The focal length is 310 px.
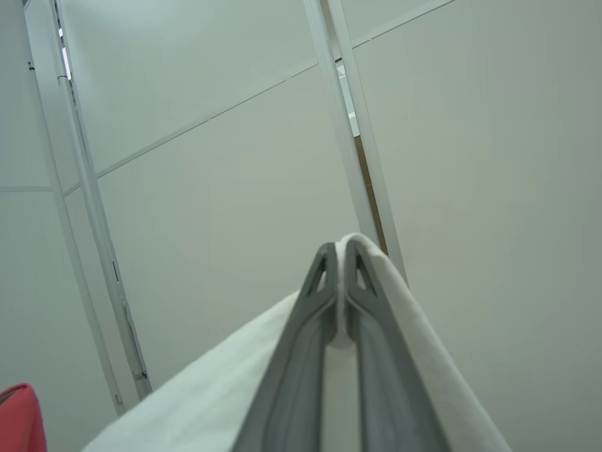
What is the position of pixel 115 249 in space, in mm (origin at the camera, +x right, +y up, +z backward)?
(-631, -81, -1113)

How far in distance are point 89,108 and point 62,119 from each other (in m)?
0.124

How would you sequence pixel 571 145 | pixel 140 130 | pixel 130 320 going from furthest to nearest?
pixel 130 320
pixel 140 130
pixel 571 145

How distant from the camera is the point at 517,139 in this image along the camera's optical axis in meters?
0.555

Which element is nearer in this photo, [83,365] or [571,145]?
[571,145]

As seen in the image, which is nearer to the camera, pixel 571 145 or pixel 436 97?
pixel 571 145

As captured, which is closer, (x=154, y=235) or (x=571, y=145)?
(x=571, y=145)

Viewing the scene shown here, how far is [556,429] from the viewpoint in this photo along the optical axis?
21.99 inches

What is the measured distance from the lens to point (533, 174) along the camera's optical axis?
1.796 ft

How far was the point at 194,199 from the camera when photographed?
36.43 inches

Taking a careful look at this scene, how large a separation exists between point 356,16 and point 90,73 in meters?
0.928

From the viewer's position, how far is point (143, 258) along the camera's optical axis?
105.5cm

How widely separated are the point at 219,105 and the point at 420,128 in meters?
0.533

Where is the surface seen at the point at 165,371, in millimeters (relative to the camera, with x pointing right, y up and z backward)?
(-459, -495, -1091)

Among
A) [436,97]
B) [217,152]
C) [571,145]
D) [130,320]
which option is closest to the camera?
[571,145]

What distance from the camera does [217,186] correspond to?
0.882 m

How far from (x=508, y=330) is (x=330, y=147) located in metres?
0.549

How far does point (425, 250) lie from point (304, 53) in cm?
54.1

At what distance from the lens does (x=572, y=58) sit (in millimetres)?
501

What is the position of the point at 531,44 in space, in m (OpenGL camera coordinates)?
(0.434, 0.344, -0.530)

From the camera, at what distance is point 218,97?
2.807 feet

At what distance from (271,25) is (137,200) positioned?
0.669 meters

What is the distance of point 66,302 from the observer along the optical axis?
1111mm
